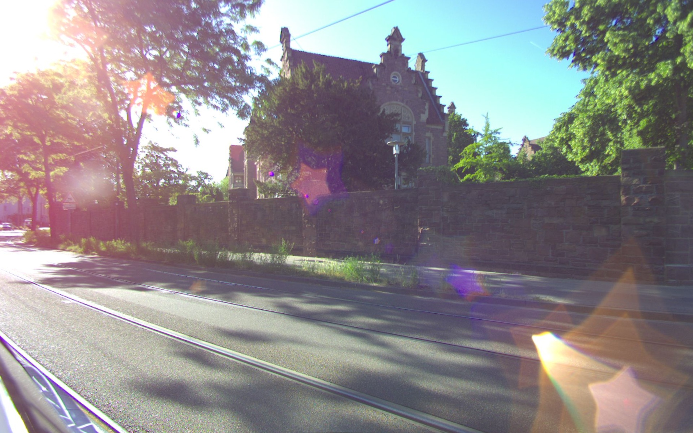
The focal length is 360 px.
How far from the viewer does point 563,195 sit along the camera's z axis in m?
8.46

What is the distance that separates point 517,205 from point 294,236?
8.08m

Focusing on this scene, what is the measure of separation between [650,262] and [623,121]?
8681 millimetres

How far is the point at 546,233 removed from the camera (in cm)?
866

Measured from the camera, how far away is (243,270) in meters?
10.6

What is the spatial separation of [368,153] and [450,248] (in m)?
8.12

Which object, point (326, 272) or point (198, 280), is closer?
point (326, 272)

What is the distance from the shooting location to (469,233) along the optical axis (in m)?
9.81

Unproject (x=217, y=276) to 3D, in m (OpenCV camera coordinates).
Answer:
(-3.54, 1.72, 10.34)

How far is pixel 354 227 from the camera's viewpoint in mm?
12263

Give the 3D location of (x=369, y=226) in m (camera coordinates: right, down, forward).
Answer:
(0.92, 0.34, 11.83)

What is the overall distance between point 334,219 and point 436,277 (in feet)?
16.4

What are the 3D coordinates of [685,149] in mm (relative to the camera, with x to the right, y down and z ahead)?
(13245, -2477, 13859)

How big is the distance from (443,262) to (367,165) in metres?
9.27

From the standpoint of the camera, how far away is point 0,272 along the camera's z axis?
11222 millimetres

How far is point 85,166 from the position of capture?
3844cm

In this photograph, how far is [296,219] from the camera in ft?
45.9

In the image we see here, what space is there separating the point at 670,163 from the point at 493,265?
161 inches

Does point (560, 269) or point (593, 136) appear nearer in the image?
point (560, 269)

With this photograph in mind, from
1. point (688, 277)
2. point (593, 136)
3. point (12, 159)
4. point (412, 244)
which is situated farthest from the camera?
point (12, 159)

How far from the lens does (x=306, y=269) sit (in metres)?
9.71

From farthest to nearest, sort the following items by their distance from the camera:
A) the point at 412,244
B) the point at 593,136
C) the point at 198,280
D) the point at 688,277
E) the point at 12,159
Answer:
the point at 12,159, the point at 593,136, the point at 198,280, the point at 412,244, the point at 688,277
